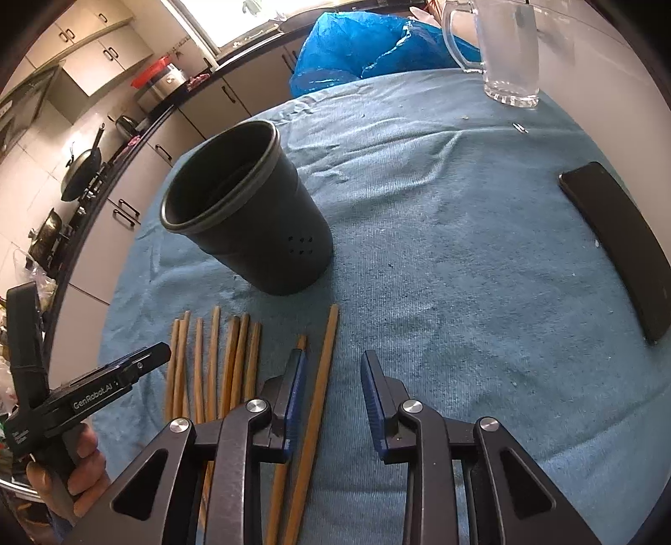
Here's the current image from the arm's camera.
<question>how far away is pixel <120, 373> from the camera in this shot
Measure in meters. Round it. Reply in plain English.</question>
<answer>Along the camera's viewing axis, pixel <120, 373> is 0.13 m out.</answer>
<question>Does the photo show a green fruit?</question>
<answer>no</answer>
